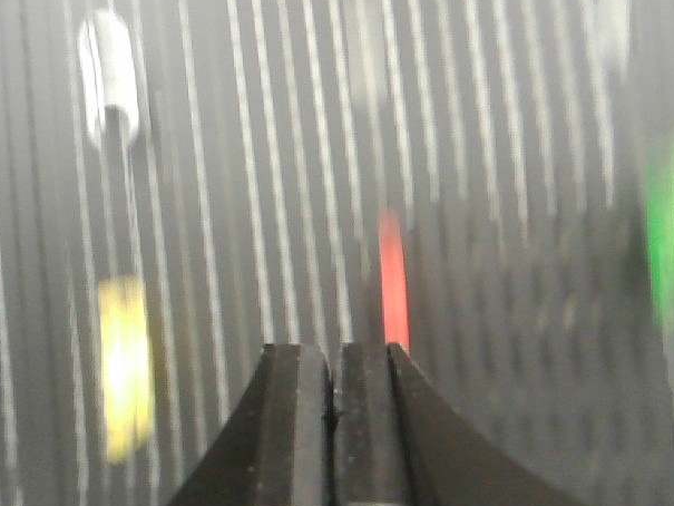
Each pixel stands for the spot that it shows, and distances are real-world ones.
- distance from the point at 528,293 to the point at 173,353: 21.8 cm
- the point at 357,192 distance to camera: 33.5 cm
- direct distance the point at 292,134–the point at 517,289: 16.4 cm
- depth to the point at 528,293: 32.0 cm
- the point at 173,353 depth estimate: 34.7 cm
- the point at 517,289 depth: 32.0 cm
